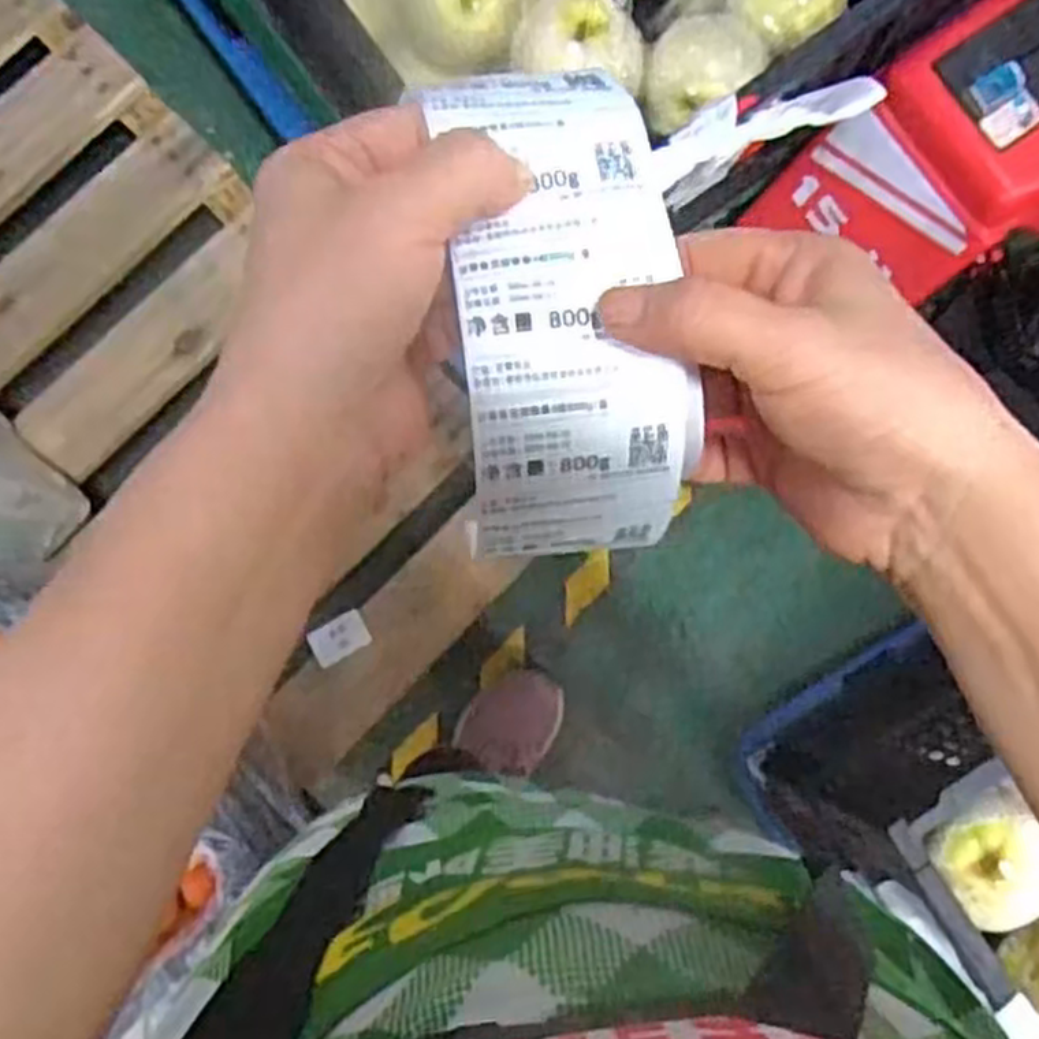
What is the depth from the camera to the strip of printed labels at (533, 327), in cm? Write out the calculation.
Edge pixels: (533, 73), (598, 550)
Real size parallel to the image plane: about 14.0 cm
Size in pixels = sqrt((598 - 533)^2 + (550 - 73)^2) = 481 px
Focal length: about 1060 px
Distance = focal length * real size / size in pixels = 1060 * 14.0 / 481 = 30.9 cm
